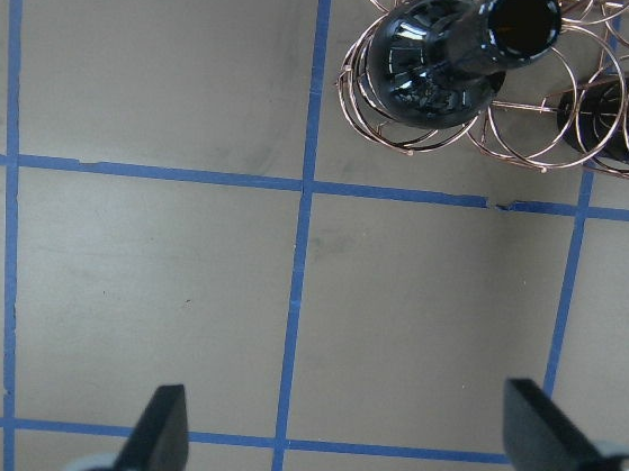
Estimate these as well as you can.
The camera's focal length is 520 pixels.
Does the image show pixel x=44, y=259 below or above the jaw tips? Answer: above
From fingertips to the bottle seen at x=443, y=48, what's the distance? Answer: 14.9 cm
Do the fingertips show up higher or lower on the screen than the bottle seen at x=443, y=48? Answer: lower
